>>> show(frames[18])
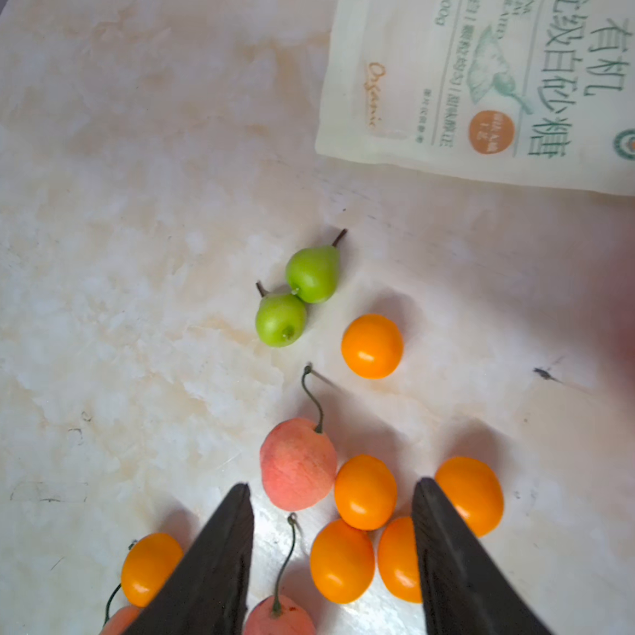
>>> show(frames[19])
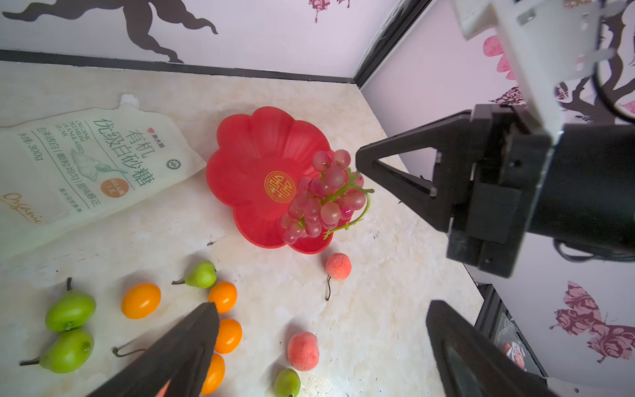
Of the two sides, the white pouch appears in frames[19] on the left.
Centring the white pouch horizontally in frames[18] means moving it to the left.
